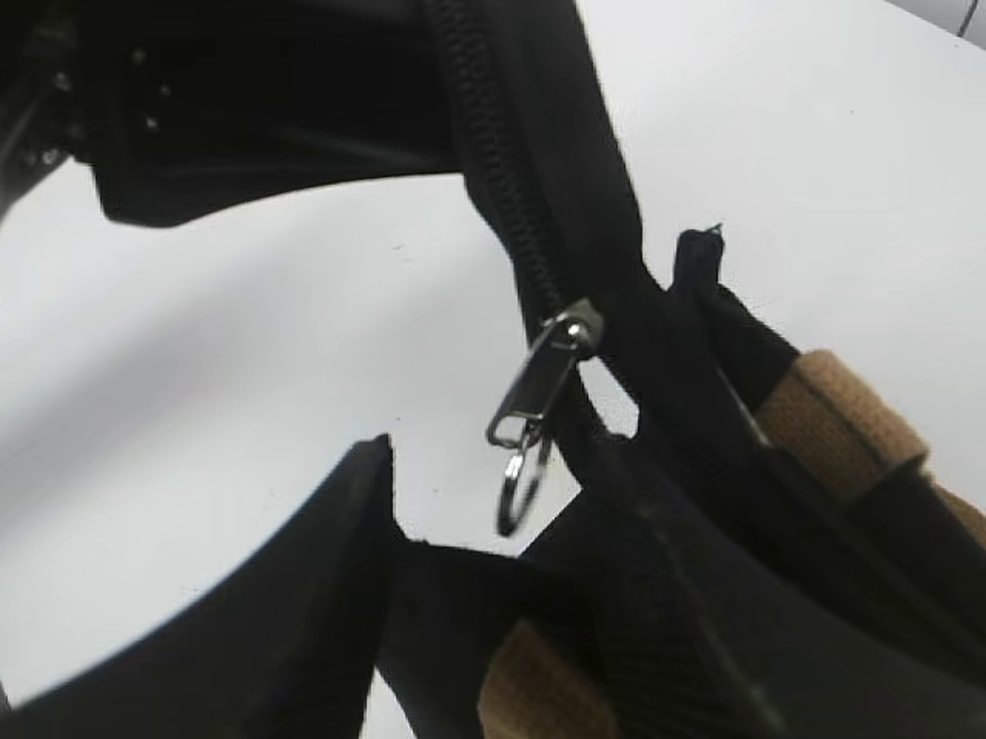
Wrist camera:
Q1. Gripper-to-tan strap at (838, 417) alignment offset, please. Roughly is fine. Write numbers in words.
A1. sixty-six millimetres right, one millimetre up

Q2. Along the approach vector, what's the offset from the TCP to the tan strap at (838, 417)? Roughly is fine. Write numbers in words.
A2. twenty-three millimetres

